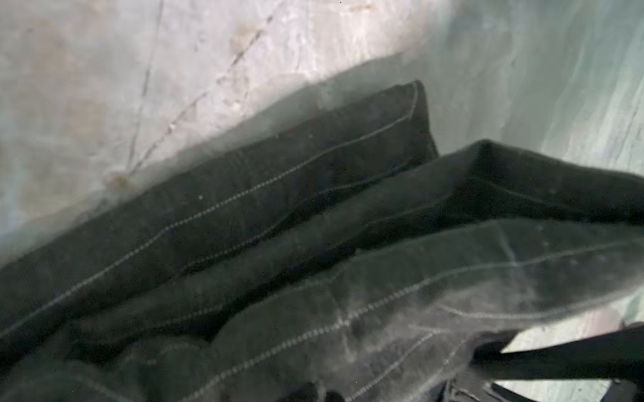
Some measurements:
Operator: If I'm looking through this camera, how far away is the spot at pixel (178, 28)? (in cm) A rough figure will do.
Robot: 8 centimeters
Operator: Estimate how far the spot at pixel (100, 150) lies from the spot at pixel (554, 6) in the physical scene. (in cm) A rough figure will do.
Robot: 20 centimeters
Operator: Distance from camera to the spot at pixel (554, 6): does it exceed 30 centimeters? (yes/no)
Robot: No
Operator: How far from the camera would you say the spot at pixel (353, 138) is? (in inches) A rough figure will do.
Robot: 5 inches
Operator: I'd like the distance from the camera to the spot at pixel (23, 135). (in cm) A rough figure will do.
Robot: 6 centimeters
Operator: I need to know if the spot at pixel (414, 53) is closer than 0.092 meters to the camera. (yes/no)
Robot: No
